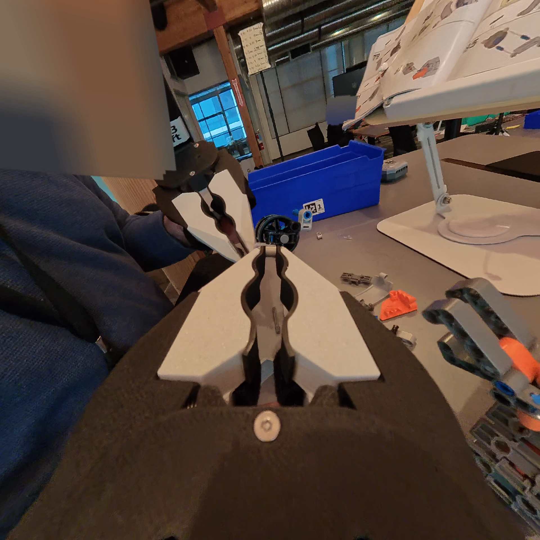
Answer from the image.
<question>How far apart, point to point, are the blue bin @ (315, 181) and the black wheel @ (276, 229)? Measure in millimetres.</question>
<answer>About 312 millimetres apart.</answer>
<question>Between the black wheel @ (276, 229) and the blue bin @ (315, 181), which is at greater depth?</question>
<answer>The blue bin is more distant.</answer>
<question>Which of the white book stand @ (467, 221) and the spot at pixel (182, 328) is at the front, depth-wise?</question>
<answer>Looks like the spot at pixel (182, 328).</answer>
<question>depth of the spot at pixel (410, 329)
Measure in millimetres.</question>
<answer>It's 220 millimetres away.</answer>
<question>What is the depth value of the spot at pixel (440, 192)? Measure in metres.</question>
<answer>Depth: 0.349 metres.</answer>
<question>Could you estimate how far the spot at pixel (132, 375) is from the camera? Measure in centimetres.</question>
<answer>Close to 6.3 centimetres.</answer>
